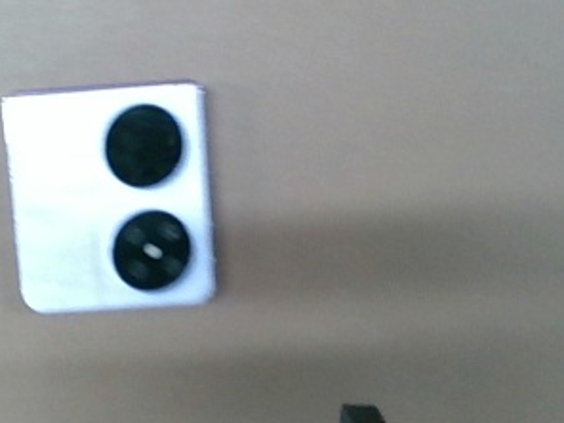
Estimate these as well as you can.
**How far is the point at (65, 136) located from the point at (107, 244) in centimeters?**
4.3 cm

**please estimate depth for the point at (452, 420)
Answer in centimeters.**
31.6 cm

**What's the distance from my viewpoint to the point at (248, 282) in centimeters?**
29.8 cm

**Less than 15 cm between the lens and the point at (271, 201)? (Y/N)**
N

